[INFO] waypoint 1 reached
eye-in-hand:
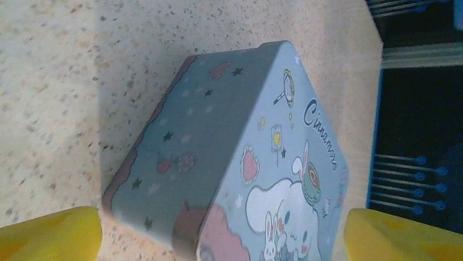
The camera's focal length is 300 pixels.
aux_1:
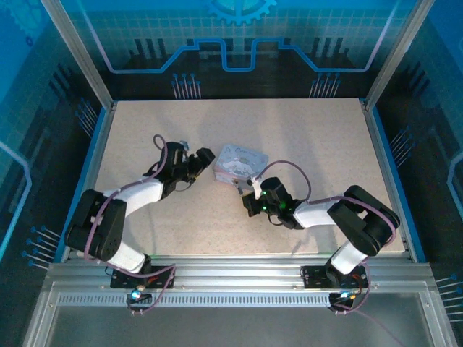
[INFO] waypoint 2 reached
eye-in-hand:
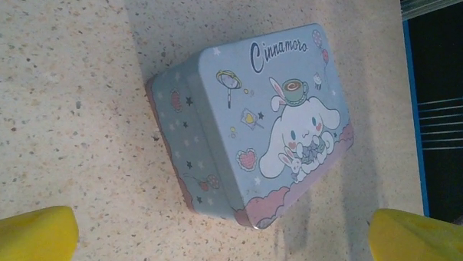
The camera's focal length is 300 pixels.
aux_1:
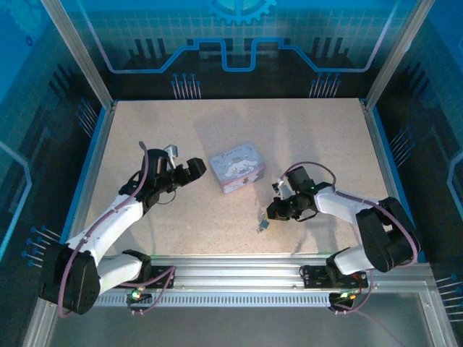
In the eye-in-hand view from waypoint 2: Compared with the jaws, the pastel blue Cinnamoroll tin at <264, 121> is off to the right.
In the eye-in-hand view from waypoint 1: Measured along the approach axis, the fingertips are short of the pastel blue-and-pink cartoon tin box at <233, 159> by 1.6 inches.
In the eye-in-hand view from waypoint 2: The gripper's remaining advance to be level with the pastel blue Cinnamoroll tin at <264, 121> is 4.9 inches.
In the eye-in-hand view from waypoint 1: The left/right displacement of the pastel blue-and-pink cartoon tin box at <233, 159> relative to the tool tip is 0.2 inches right.
